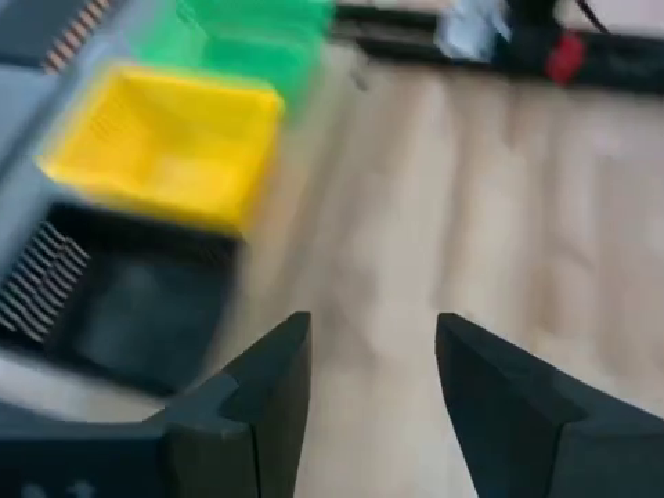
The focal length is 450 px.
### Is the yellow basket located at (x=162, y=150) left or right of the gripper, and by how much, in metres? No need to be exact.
left 0.17

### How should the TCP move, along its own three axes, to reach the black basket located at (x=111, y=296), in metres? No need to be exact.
left 0.19, then down 0.10, then forward 0.22

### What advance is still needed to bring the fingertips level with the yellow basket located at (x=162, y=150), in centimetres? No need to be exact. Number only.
33

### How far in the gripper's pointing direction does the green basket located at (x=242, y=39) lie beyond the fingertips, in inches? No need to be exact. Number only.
16

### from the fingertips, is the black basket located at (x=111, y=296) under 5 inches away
No

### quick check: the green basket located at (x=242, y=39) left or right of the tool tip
left

